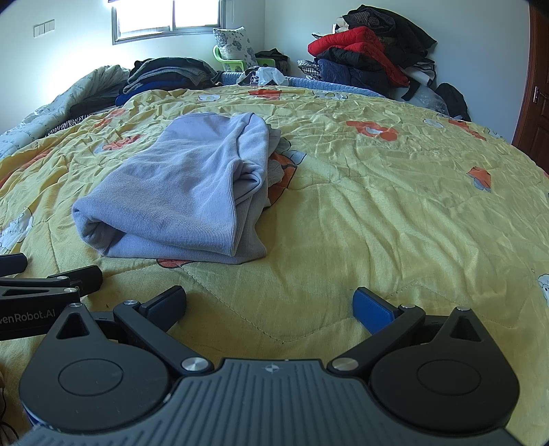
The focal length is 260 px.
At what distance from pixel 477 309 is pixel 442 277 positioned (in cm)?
3.7

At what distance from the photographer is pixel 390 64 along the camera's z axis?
1220mm

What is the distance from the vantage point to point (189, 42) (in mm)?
1729

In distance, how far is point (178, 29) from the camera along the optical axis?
1.588m

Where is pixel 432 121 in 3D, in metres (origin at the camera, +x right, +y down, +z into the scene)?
(0.407, -0.277, 0.513)

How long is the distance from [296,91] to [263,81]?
0.679ft

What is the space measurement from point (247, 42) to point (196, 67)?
1.635m

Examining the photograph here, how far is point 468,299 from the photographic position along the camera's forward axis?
0.435 feet

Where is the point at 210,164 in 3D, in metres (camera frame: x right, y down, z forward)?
(-0.056, -0.059, 0.222)

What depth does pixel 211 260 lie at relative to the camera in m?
0.161

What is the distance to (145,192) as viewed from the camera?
0.556 feet

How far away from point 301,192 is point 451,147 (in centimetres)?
36.4

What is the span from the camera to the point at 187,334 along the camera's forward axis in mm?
126

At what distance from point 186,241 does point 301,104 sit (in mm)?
456

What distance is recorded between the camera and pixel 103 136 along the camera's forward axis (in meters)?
0.377

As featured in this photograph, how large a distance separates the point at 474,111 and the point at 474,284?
2.080 m

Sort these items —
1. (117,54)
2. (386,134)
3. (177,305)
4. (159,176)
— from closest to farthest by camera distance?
(177,305) < (159,176) < (386,134) < (117,54)

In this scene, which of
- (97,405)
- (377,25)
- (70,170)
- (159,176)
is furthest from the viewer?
(377,25)

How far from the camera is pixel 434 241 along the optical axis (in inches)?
6.84

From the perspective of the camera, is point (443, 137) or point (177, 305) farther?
point (443, 137)

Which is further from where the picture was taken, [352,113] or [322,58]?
[322,58]

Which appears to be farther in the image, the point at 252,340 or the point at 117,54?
the point at 117,54

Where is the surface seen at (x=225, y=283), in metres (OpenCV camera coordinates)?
(-0.028, 0.032, 0.153)
